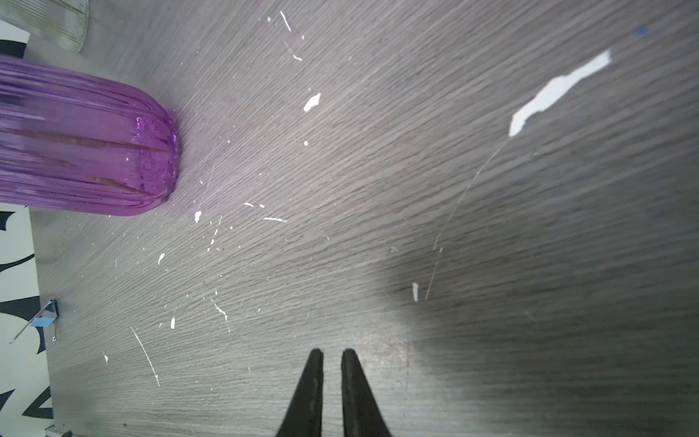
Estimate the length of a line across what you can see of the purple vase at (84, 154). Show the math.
True size ≈ 10.0 cm
Opposite edges: (78, 210), (93, 76)
Apparent size = √((93 − 78)² + (210 − 76)²) = 135 px
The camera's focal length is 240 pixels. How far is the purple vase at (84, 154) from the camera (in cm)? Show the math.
Depth = focal length × true size / apparent size = 240 × 10.0 / 135 = 17.8 cm
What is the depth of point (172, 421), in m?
0.238
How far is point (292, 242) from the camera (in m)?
0.155
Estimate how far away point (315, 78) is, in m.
0.144
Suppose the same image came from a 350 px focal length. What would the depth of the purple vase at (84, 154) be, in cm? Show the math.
Depth = focal length × true size / apparent size = 350 × 10.0 / 135 = 25.9 cm
